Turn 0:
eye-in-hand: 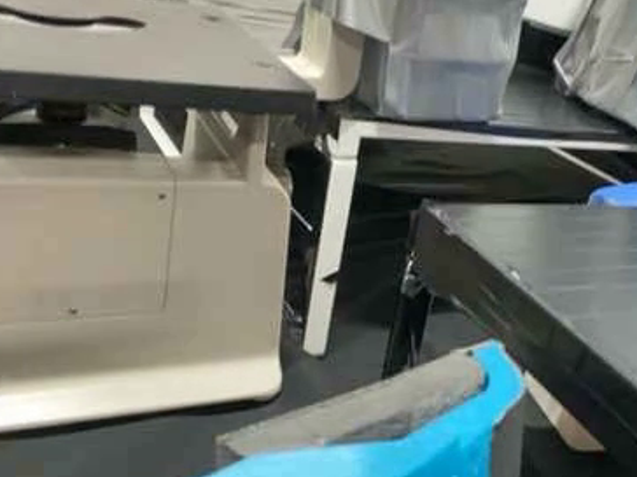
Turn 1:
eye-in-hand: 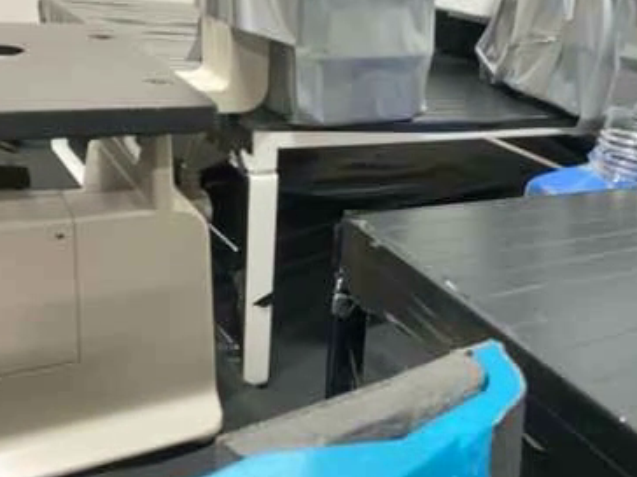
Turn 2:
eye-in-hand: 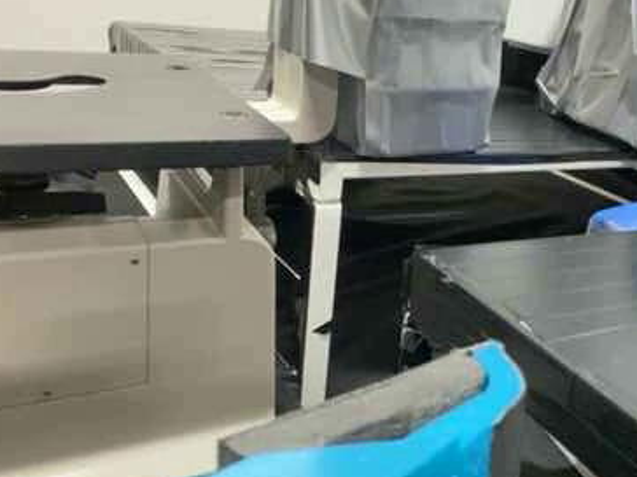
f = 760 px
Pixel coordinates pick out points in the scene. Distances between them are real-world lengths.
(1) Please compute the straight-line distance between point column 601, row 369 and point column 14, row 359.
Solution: about 25.5 cm
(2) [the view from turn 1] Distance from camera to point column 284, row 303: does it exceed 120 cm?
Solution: nope
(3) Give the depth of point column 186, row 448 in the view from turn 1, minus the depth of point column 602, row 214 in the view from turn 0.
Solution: 7.3 cm
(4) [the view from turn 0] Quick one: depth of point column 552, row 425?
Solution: about 44.5 cm
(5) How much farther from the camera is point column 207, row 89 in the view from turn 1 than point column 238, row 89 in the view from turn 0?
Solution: 6.4 cm
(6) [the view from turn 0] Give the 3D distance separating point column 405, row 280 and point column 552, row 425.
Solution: about 18.6 cm
